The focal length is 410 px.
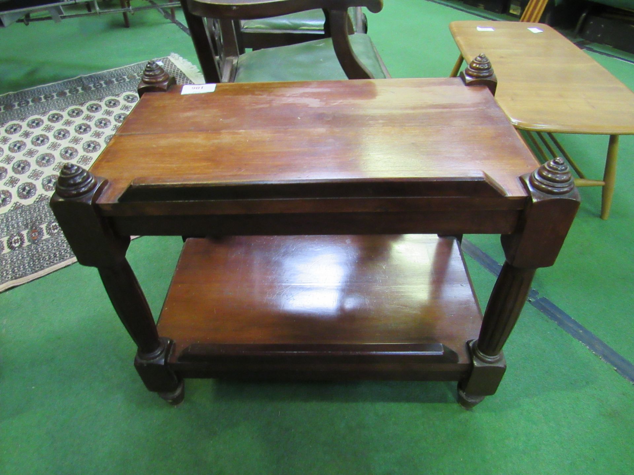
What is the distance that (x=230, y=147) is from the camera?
2.33 feet

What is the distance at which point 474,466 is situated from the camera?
2.83 ft

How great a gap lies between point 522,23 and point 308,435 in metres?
2.07

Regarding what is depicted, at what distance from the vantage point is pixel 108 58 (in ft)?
8.49

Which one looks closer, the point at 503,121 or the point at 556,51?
the point at 503,121

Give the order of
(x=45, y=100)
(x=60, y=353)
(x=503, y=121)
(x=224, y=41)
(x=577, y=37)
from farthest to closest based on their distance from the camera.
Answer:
(x=577, y=37)
(x=45, y=100)
(x=224, y=41)
(x=60, y=353)
(x=503, y=121)

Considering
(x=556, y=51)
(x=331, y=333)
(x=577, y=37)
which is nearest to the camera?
(x=331, y=333)

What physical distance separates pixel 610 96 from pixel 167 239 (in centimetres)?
157

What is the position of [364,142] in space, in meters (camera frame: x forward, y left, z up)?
(0.70, -0.08, 0.16)

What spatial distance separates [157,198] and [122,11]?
2.82 metres

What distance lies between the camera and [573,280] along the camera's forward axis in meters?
1.24

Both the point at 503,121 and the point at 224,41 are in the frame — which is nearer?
the point at 503,121

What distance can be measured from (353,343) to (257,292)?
275mm

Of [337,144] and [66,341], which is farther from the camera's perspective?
[66,341]

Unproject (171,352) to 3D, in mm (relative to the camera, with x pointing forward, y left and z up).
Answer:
(876, 311, -247)

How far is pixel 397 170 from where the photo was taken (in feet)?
2.07

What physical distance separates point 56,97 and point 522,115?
219 centimetres

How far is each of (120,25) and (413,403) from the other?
132 inches

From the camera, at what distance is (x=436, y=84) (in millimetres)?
889

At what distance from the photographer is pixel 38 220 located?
146 cm

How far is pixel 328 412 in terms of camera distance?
952 mm

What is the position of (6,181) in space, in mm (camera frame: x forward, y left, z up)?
(1606, 1221, 220)

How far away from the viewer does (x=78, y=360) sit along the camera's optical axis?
1.06 m
